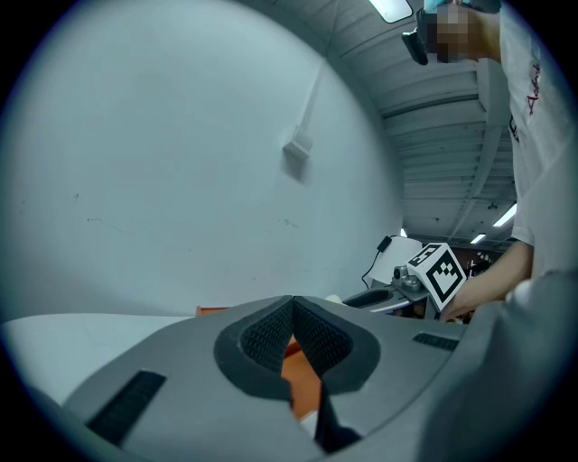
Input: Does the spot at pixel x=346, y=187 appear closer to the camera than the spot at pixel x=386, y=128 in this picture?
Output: yes
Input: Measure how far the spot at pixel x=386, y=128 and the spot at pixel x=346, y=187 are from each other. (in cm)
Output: Somewhere around 131.4cm.
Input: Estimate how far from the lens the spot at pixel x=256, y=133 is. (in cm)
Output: About 34.8cm.
